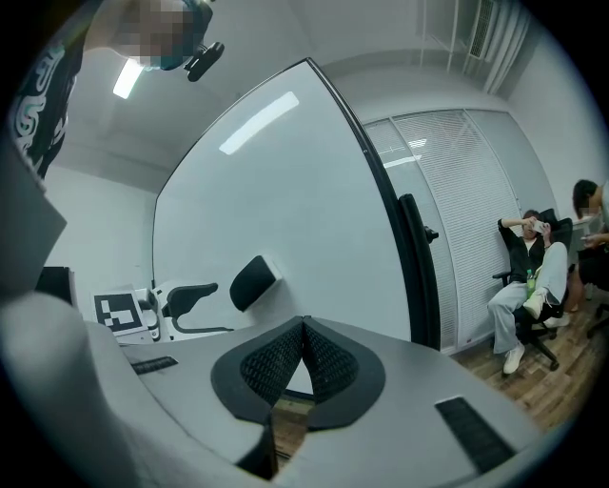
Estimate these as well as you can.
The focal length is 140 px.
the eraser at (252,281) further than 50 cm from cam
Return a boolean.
False
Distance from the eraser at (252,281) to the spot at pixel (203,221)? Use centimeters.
27.0 cm.
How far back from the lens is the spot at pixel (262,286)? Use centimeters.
21.7 cm.
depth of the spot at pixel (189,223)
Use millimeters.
396 mm.
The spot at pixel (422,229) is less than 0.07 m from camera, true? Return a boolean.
False
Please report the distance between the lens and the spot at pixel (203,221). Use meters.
0.355 m.
